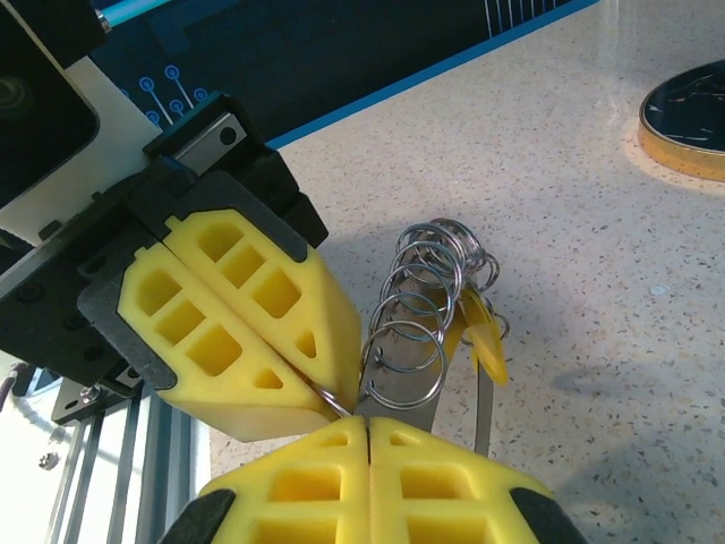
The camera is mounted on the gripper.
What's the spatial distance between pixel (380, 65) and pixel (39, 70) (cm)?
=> about 62.5 centimeters
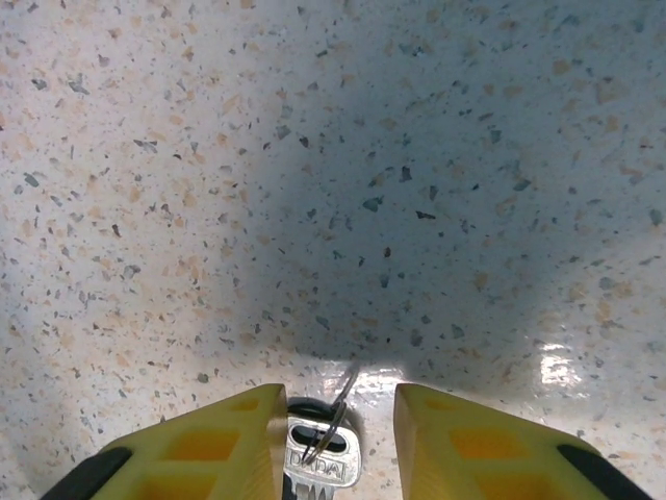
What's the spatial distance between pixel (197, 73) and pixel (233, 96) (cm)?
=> about 1.1 centimeters
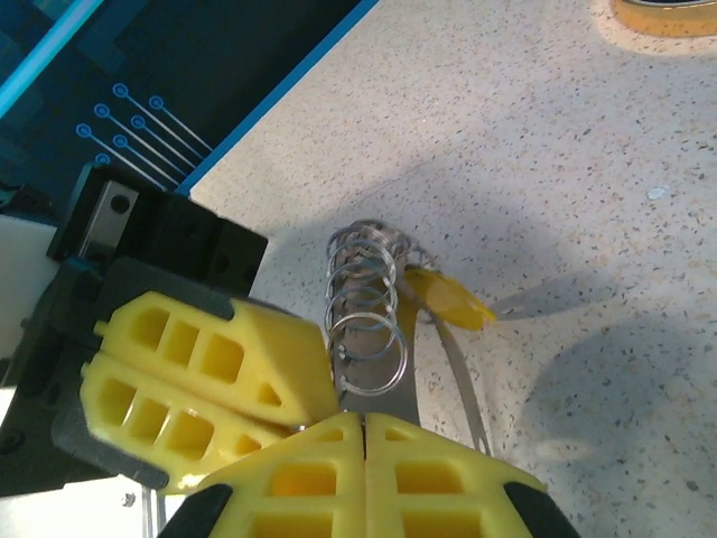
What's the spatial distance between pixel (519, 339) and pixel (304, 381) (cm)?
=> about 15.2 centimeters
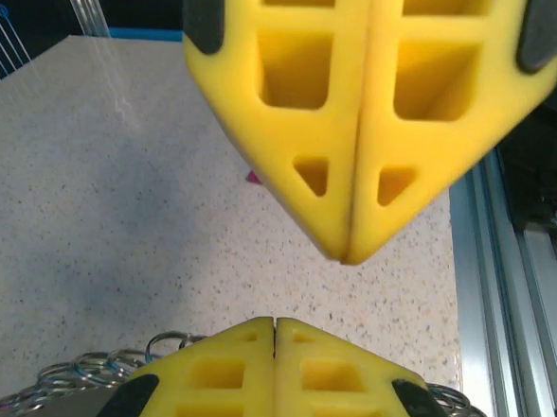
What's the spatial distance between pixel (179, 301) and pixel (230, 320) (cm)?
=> about 4.8 centimeters
